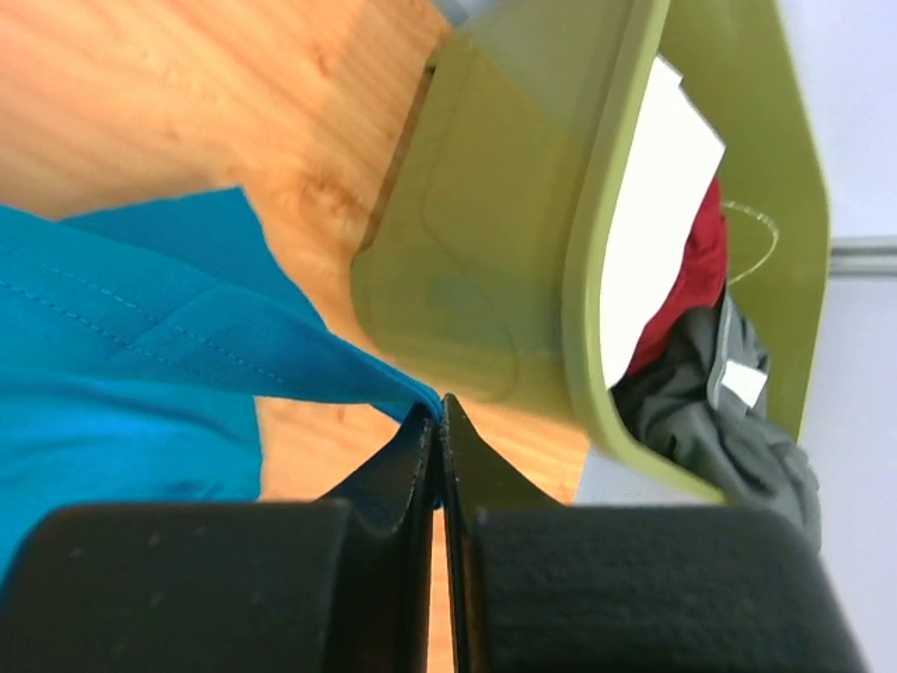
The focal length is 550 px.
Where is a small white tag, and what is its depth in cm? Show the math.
Position in the image: (743, 379)
Endpoints: (724, 375), (761, 391)
Size in pixels = √((761 − 724)² + (391 − 375)²) = 40 px
Actual size ≈ 3.0 cm
Depth = focal length × actual size ÷ size in pixels = 550 × 3.0 ÷ 40 = 41.2 cm
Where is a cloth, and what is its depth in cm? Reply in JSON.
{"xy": [680, 407], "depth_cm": 36.8}
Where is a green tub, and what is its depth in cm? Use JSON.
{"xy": [478, 274], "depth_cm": 22.9}
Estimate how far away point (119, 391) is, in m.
0.21
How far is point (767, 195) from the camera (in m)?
0.46
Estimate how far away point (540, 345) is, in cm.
20.5
